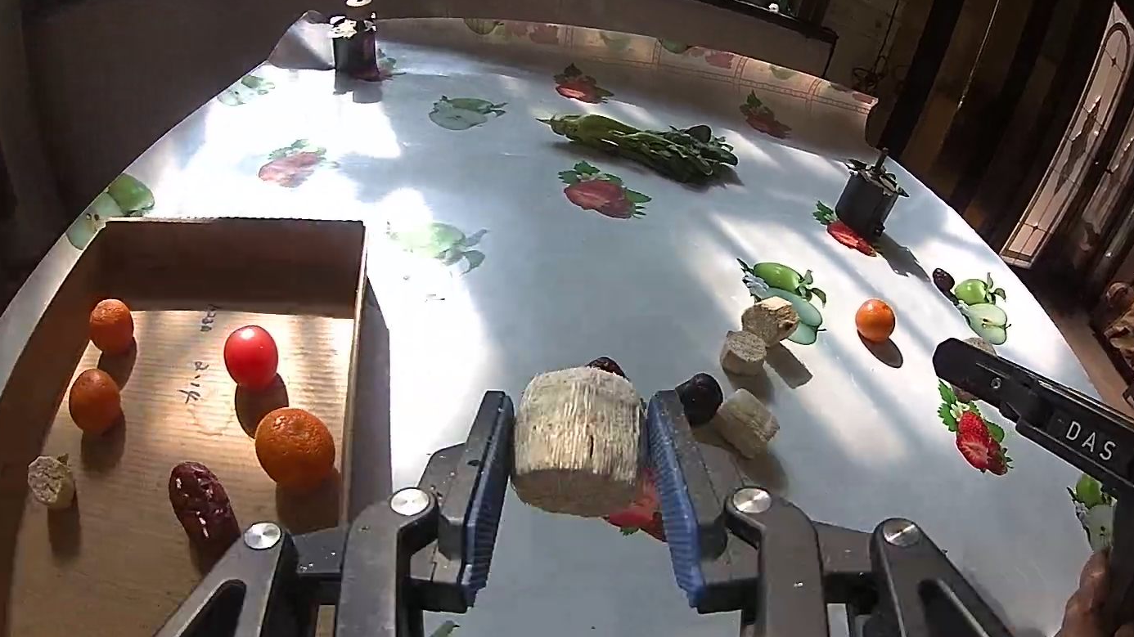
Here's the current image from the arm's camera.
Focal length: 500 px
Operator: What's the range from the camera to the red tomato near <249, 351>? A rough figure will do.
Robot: Around 20 centimeters
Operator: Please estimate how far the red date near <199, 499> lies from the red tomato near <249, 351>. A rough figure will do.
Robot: Around 8 centimeters
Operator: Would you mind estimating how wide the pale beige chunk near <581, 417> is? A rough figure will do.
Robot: Around 3 centimeters
